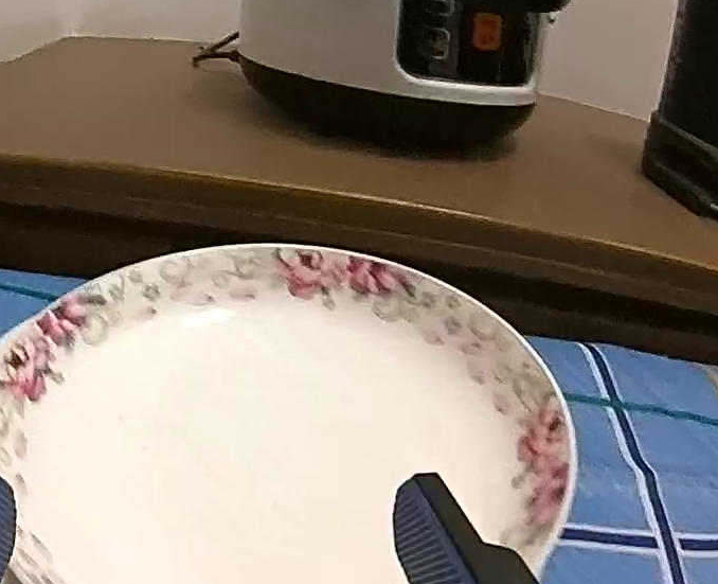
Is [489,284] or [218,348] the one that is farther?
[489,284]

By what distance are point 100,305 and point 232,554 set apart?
101 mm

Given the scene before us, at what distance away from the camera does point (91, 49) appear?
1.878 ft

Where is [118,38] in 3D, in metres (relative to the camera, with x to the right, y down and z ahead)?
(-0.249, -0.279, 0.634)

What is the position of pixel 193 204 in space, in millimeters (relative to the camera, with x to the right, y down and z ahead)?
(-82, -45, 318)

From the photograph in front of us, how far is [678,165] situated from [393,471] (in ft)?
1.152

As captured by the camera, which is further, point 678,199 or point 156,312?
point 678,199

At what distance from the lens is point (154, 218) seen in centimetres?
32.5

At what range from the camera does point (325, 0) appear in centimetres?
34.3

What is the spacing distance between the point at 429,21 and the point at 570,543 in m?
0.272

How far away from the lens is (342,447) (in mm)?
220

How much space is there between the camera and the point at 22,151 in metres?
0.311

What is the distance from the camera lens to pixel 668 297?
1.115 feet

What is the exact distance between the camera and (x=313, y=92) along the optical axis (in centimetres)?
37.4

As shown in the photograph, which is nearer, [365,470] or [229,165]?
[365,470]

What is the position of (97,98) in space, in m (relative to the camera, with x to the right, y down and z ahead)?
(-0.178, -0.139, 0.416)

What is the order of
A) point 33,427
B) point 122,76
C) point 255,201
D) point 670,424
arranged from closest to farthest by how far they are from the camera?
1. point 33,427
2. point 670,424
3. point 255,201
4. point 122,76

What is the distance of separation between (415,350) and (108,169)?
0.183 m

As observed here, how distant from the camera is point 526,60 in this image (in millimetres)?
387

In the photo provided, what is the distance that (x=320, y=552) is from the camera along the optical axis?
0.184 metres

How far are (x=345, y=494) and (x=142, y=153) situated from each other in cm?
21.8

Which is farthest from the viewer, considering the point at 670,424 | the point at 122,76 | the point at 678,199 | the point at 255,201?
the point at 122,76

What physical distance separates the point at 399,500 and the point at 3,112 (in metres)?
0.378
